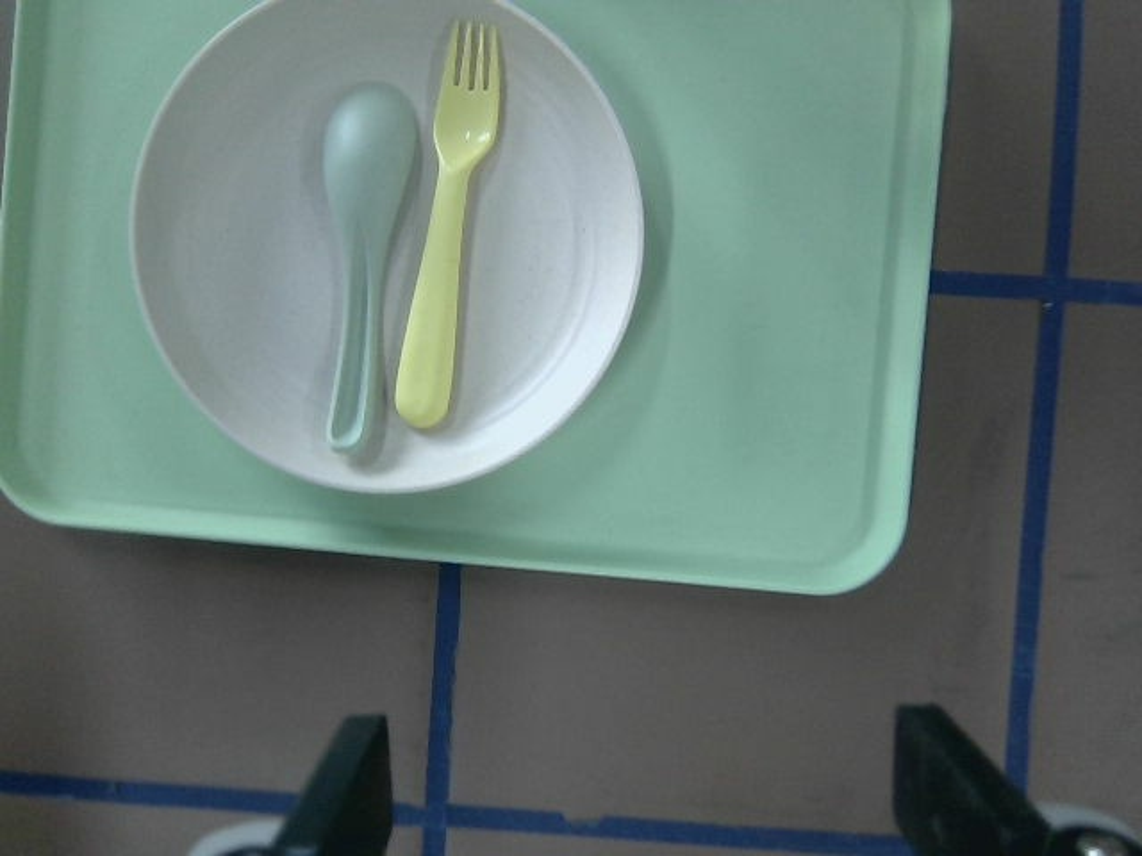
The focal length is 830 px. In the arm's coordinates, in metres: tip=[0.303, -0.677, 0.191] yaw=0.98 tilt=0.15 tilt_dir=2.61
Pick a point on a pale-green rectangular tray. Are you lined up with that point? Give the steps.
Pale-green rectangular tray: pixel (736, 455)
Going straight down, the gripper lands at: (612, 587)
Error right in the image: about 0.052 m
Error up in the image: about 0.054 m
Image right, in the arm's axes = (cos(yaw), sin(yaw)) = (cos(0.98), sin(0.98)) = (0.557, 0.830)
Image up, in the arm's axes = (-sin(yaw), cos(yaw)) = (-0.830, 0.557)
Move = error right * image right + error up * image up = 0.052 * (0.557, 0.830) + 0.054 * (-0.830, 0.557) = (-0.016, 0.073) m
Goal = tip + move = (0.303, -0.677) + (-0.016, 0.073) = (0.287, -0.604) m
Length of the move = sqrt((-0.016)^2 + 0.073^2) = 0.075 m
Lined up (within 0.02 m)? 0.075 >= 0.02, so no
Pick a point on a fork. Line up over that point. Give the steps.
Fork: pixel (466, 125)
Going straight down, the gripper lands at: (612, 587)
Error right in the image: about -0.055 m
Error up in the image: about 0.188 m
Image right, in the arm's axes = (cos(yaw), sin(yaw)) = (cos(0.98), sin(0.98)) = (0.557, 0.830)
Image up, in the arm's axes = (-sin(yaw), cos(yaw)) = (-0.830, 0.557)
Move = error right * image right + error up * image up = -0.055 * (0.557, 0.830) + 0.188 * (-0.830, 0.557) = (-0.187, 0.059) m
Goal = tip + move = (0.303, -0.677) + (-0.187, 0.059) = (0.116, -0.618) m
Length of the move = sqrt((-0.187)^2 + 0.059^2) = 0.196 m
Lined up before moving (within 0.02 m)? 0.196 >= 0.02, so no
